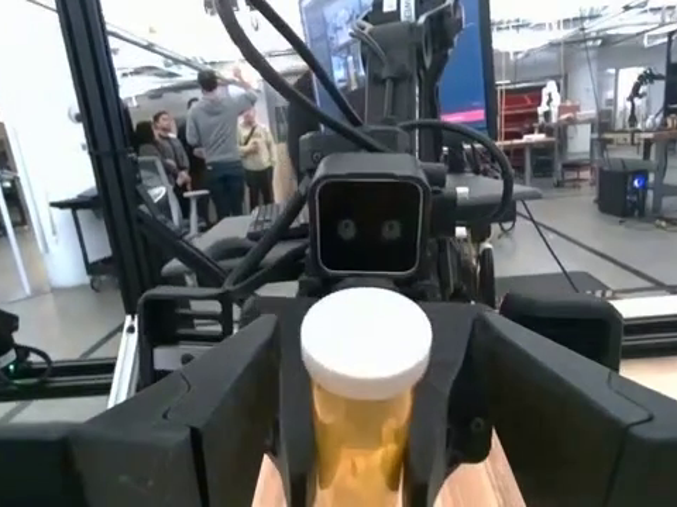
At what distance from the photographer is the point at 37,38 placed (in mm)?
3595

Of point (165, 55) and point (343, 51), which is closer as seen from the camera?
point (343, 51)

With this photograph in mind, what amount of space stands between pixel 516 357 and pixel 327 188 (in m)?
0.119

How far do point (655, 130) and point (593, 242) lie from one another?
1427mm

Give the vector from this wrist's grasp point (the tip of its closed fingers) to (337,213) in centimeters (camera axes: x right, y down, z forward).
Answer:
(-1.1, -3.6, 8.2)

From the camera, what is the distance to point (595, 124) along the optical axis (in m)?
4.625

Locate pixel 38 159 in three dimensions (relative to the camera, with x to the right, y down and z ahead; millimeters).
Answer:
(-2429, -760, 3650)

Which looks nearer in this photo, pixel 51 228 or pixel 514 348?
pixel 514 348

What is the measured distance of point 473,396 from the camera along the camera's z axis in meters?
0.163

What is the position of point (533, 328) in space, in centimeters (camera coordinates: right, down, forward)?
(7.6, 2.9, 17.7)

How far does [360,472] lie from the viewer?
0.332 feet

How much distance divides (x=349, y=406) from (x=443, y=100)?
790 millimetres

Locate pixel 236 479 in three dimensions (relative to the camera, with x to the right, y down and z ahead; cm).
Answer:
(-1.7, 3.7, 7.4)

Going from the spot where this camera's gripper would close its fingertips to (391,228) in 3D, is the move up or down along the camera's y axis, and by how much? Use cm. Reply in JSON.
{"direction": "up", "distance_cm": 2.9}

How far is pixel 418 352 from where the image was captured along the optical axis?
0.088m

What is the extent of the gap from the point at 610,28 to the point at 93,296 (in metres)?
5.393

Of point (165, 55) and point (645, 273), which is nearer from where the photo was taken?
point (645, 273)

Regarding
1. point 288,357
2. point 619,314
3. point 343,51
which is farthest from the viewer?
point 343,51

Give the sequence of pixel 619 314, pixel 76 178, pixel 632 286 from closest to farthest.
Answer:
pixel 619 314
pixel 632 286
pixel 76 178

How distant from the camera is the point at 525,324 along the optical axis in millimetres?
178

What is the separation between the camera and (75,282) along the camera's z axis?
3961mm

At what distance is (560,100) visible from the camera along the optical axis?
4.759 metres

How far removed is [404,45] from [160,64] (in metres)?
4.897

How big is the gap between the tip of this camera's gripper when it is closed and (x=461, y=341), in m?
0.056

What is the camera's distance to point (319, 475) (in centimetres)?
10.7

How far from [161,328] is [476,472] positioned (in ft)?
1.048

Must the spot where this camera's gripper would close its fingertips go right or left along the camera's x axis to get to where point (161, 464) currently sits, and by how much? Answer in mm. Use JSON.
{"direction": "left", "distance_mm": 29}
